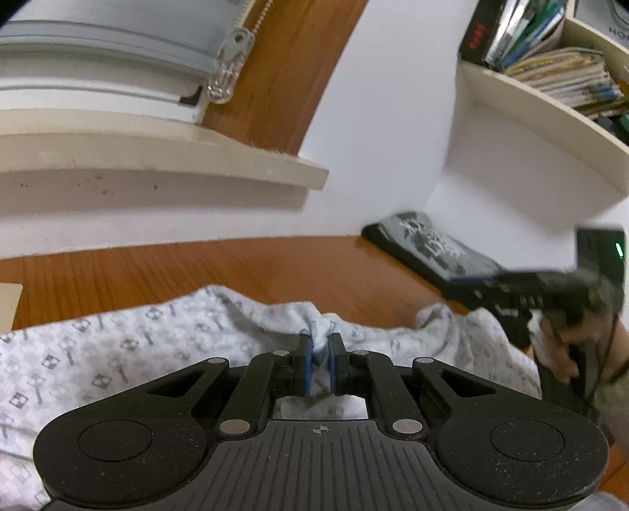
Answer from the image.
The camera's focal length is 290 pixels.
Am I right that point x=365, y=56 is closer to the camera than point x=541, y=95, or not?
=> yes
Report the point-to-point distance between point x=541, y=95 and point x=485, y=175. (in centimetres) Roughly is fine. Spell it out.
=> thirty-two centimetres
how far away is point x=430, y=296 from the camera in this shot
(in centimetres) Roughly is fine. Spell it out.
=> forty-six centimetres
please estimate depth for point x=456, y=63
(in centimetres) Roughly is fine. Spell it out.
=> forty-seven centimetres
